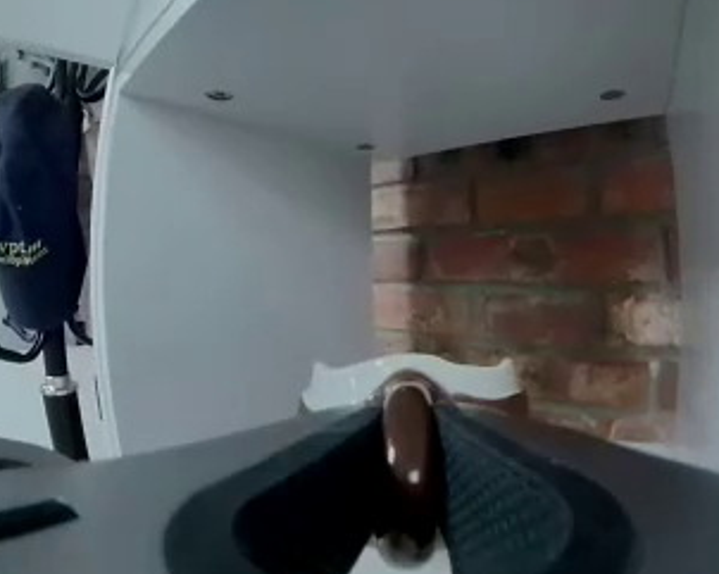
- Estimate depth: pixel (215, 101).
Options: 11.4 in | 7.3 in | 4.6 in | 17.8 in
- 7.3 in
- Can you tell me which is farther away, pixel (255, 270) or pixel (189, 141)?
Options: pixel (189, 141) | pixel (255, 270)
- pixel (255, 270)
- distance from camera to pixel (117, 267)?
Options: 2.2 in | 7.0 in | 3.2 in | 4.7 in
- 7.0 in
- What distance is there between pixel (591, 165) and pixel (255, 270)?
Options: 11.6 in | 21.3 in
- 11.6 in
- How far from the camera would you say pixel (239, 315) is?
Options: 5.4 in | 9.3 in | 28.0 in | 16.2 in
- 9.3 in
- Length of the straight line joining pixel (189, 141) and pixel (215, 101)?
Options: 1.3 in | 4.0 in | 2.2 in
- 1.3 in
